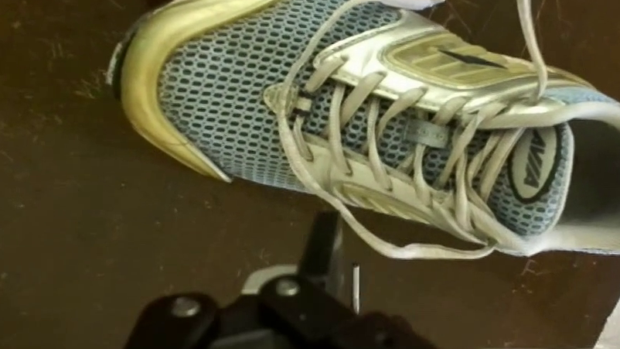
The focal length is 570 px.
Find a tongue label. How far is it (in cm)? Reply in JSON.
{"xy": [536, 151], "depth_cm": 22.7}
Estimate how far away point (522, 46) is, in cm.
33.0
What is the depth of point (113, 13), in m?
0.27
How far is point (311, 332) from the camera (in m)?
0.10
